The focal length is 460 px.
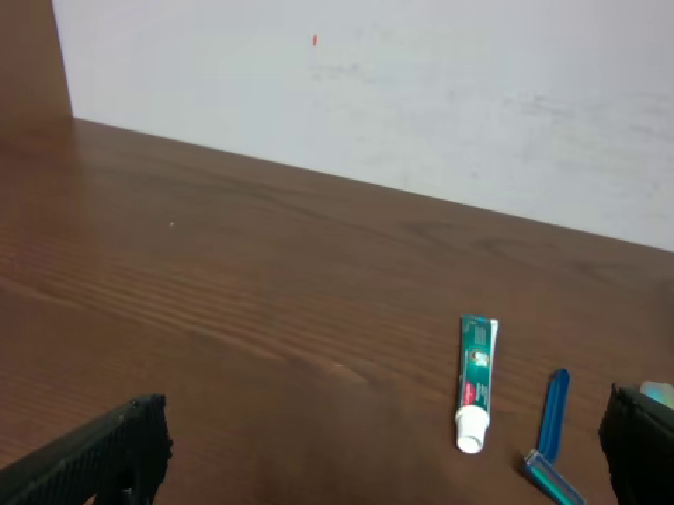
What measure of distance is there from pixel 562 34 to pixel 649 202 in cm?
23.7

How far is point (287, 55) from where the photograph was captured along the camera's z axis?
0.58 m

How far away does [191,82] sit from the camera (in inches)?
24.76

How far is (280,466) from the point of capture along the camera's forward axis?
0.27m

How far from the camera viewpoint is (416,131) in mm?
576

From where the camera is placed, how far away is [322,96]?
23.14 inches

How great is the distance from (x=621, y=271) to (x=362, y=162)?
0.35 meters

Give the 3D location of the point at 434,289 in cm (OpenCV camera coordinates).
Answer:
(9.4, 3.6, 43.2)

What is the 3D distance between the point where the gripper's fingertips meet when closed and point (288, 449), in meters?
0.20

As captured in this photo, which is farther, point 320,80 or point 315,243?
point 320,80

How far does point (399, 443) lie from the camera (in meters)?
0.28

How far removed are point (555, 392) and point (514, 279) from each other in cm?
15.7

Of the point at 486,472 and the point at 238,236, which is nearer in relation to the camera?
the point at 486,472

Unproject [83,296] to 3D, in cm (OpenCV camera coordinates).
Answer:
(-19.8, 3.5, 37.4)

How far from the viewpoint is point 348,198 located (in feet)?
1.90

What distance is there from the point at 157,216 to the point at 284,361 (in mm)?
242

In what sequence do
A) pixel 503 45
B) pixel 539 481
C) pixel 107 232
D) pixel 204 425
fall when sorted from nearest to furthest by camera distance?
pixel 539 481 < pixel 204 425 < pixel 107 232 < pixel 503 45

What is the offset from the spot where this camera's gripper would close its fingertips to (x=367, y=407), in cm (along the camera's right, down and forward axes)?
(1.3, 7.1, 21.2)

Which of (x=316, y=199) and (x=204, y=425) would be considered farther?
(x=316, y=199)

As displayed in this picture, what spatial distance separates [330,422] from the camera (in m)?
0.29

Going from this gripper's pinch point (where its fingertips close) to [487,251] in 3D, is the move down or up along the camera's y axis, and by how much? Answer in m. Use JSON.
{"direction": "up", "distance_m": 0.035}

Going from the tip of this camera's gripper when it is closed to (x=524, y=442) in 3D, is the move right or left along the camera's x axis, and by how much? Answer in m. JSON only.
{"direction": "right", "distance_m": 0.117}

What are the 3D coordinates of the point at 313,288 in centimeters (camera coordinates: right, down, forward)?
(-2.0, 3.2, 41.3)

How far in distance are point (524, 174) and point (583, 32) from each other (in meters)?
0.17

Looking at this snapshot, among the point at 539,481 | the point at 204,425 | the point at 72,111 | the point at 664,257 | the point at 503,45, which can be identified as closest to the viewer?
the point at 539,481

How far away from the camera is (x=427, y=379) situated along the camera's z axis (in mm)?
333

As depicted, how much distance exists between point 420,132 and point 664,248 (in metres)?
0.36
